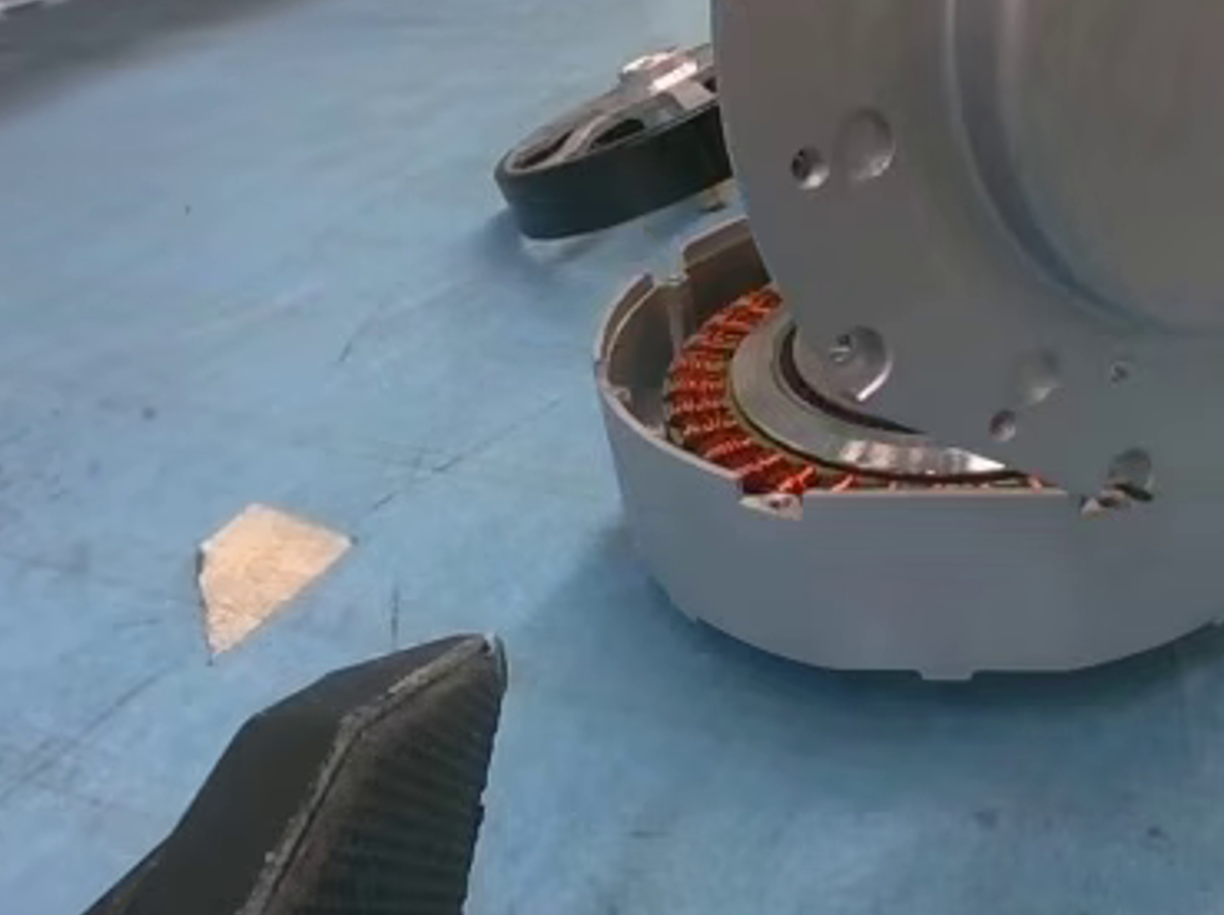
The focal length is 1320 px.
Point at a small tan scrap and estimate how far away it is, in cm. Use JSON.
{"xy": [260, 571], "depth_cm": 19.0}
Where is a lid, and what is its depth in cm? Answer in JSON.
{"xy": [1202, 51], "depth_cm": 10.2}
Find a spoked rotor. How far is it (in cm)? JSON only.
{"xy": [612, 147], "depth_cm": 26.8}
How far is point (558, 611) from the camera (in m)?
0.177
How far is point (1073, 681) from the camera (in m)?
0.158
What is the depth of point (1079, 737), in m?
0.150
